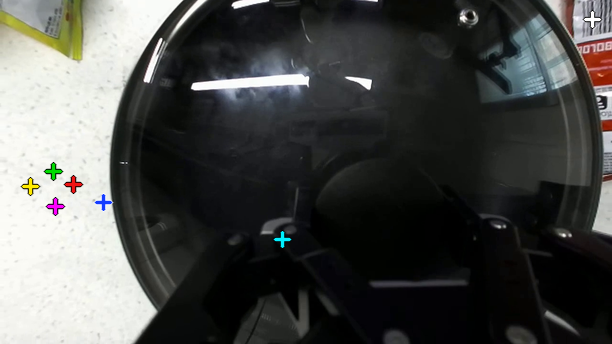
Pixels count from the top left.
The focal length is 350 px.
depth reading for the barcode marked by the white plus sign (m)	0.234
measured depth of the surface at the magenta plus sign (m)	0.268
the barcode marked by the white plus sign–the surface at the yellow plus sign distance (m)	0.418
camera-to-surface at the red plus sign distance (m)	0.266
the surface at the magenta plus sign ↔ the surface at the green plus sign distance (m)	0.028
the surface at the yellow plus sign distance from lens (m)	0.265
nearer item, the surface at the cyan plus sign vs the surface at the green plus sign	surface at the cyan plus sign
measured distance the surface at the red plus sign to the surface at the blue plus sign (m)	0.026
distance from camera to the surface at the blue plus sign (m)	0.269
